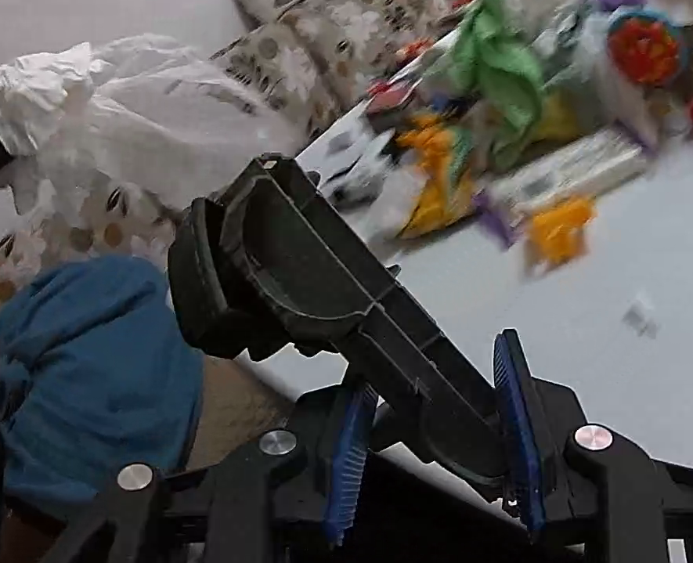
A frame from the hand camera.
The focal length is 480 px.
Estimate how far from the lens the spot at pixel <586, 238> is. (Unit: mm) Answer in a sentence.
I'd estimate 288 mm.
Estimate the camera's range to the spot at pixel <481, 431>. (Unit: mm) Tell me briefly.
Around 100 mm.
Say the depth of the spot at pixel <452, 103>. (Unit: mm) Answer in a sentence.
Its depth is about 417 mm.
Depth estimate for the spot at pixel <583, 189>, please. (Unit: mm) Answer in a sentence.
I'd say 315 mm.
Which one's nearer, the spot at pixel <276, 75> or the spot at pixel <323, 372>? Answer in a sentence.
The spot at pixel <323, 372> is closer to the camera.
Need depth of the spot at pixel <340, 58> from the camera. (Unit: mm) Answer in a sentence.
It's roughly 1726 mm from the lens.
